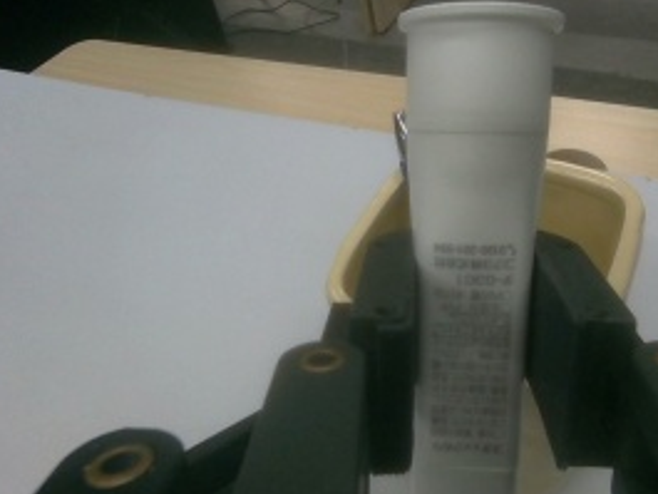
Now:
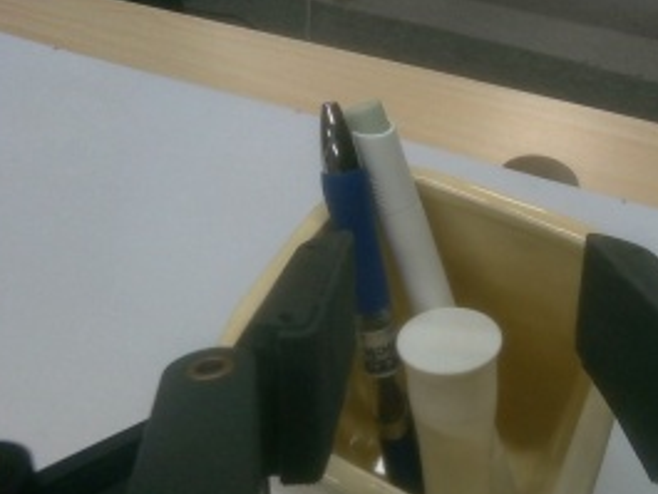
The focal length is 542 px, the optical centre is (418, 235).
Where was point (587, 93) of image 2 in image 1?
[619, 102]
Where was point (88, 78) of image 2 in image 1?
[176, 116]
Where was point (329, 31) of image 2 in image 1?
[364, 67]
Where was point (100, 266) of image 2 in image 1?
[203, 265]
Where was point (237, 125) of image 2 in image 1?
[303, 143]
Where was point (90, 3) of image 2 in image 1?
[168, 56]
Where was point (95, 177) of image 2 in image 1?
[191, 195]
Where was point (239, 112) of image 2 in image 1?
[304, 133]
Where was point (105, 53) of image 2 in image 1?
[185, 96]
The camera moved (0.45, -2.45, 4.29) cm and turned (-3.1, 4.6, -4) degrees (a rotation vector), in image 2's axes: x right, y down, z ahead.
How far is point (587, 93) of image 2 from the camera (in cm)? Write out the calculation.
Match in image 1: (619, 102)
Lens distortion: small
Corrected for the turn = (619, 102) rotated by (3.1, -4.6, 4) degrees = (583, 87)
Shift in y = 87 - 93 = -6 px, too small to triangulate
Depth by eye ~ 140.5 cm
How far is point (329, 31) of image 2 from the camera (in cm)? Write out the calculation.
Match in image 1: (364, 67)
Lens distortion: small
Corrected for the turn = (364, 67) rotated by (3.1, -4.6, 4) degrees = (331, 27)
Shift in y = 27 - 31 = -4 px, too small to triangulate
Depth by eye ~ 155.8 cm
